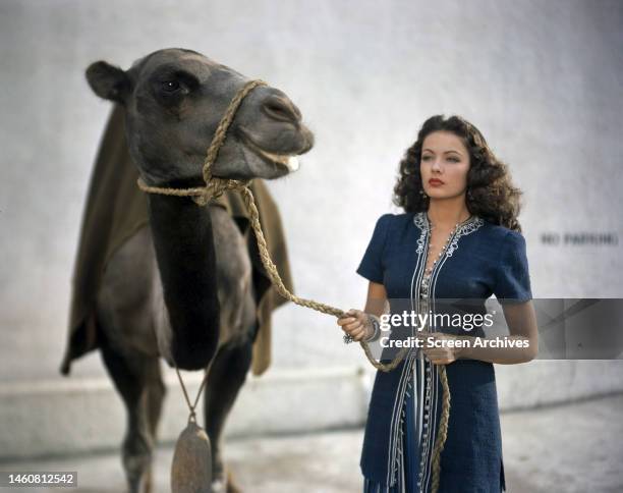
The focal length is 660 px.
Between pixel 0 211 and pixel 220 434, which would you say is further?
pixel 0 211

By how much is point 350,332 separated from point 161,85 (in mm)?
662

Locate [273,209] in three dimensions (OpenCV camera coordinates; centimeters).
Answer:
(-15, -15, 261)

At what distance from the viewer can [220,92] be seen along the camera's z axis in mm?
1377

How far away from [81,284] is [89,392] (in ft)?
3.22

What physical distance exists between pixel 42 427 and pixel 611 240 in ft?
8.36

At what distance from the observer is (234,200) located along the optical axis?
2158mm

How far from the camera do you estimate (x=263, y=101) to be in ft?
4.21

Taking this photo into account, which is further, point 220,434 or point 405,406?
point 220,434

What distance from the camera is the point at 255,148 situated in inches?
50.9

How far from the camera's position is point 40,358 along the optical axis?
308cm

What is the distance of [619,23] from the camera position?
221cm

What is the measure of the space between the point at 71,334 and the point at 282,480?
44.0 inches

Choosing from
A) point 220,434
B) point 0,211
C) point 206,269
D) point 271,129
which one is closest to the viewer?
point 271,129

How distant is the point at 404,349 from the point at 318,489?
1553 mm

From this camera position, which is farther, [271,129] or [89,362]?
[89,362]

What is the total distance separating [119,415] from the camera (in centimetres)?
318

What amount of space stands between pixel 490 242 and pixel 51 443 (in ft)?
8.23

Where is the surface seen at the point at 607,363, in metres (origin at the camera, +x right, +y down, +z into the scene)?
(0.98, 0.39, 2.20)

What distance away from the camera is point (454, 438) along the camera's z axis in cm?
134

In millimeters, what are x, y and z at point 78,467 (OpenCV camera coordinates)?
(-1060, 1004, 3014)

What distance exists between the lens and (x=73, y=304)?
2.34 m

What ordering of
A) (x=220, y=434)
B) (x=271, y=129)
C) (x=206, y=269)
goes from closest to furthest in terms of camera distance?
(x=271, y=129)
(x=206, y=269)
(x=220, y=434)
